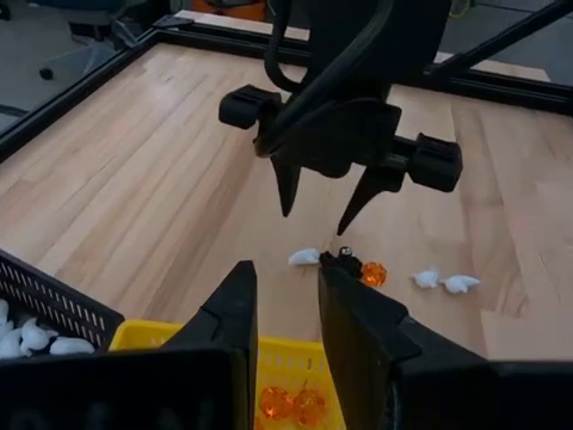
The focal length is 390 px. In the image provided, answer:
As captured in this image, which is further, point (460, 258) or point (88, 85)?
point (88, 85)

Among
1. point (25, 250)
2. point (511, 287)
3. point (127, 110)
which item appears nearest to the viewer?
point (25, 250)

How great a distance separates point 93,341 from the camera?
0.279 meters

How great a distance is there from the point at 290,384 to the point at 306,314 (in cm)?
7.2

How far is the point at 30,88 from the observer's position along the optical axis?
232.9cm

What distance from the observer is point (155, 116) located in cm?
53.4

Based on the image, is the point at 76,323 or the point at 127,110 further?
the point at 127,110

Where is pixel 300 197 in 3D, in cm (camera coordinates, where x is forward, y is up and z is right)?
(43.8, 1.9, 1.5)

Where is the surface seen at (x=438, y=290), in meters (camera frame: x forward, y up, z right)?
(0.361, -0.070, 0.140)

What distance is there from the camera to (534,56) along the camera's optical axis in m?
3.194

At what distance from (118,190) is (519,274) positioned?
42.4 cm

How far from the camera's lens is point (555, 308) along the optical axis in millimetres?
359

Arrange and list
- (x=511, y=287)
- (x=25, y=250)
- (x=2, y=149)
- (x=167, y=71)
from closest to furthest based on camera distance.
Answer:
1. (x=25, y=250)
2. (x=511, y=287)
3. (x=2, y=149)
4. (x=167, y=71)

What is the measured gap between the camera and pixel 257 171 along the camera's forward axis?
464 mm

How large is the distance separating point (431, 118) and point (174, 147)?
38.5 centimetres

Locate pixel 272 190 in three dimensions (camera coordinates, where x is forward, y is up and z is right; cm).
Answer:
(44.3, 2.8, -1.6)

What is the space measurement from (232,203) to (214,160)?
81mm

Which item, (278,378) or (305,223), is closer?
(278,378)

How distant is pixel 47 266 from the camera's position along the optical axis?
338 millimetres

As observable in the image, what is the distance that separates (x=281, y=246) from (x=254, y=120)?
0.137m

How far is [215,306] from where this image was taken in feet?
0.248

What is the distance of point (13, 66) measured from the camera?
252.0 centimetres

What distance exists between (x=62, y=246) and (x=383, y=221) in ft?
1.061
